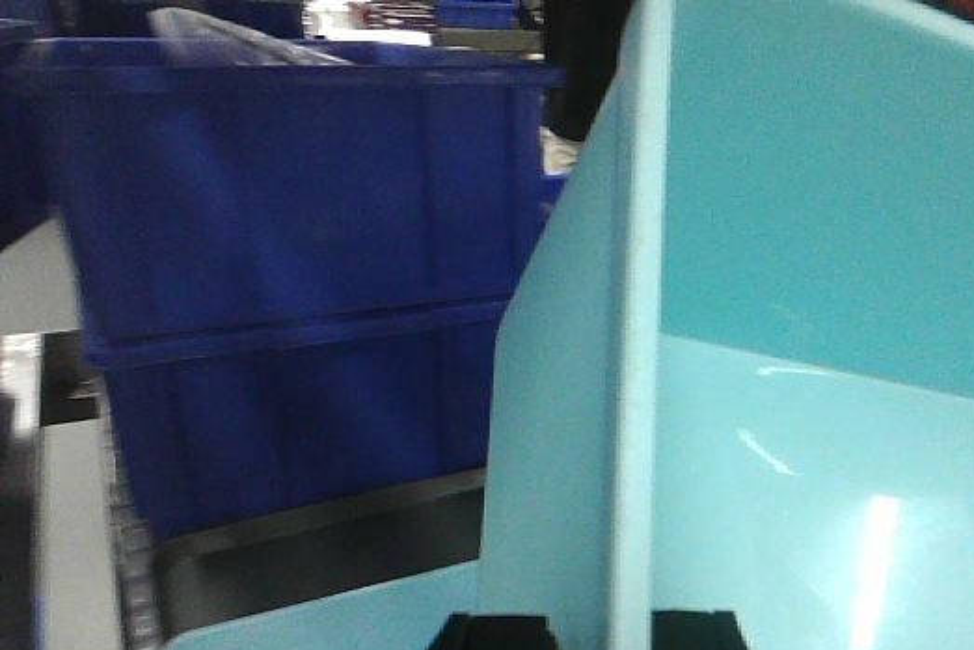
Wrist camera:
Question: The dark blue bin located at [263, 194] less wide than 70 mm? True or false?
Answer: false

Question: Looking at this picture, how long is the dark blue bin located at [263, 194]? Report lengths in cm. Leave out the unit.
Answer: 31.9

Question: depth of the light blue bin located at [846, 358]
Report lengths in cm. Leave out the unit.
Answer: 23.7

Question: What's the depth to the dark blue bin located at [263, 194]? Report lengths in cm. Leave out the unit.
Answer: 60.3

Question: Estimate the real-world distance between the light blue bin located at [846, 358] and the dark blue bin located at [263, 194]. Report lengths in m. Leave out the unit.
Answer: 0.474

